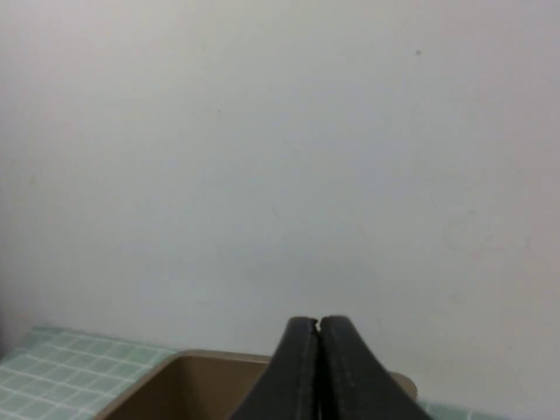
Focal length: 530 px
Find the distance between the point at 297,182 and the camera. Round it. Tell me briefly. Somewhere near 66 cm.
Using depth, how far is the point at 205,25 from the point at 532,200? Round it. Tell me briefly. Estimated: 43 cm.
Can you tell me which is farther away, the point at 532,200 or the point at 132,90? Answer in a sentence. The point at 132,90 is the farther one.
